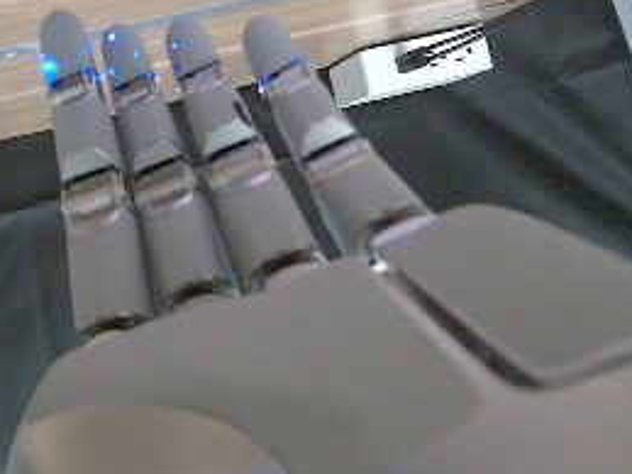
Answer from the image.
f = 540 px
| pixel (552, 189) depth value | 72.9 cm |
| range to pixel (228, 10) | 32.6 cm |
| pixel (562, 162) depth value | 73.1 cm |
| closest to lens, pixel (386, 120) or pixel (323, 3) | Pixel (323, 3) |
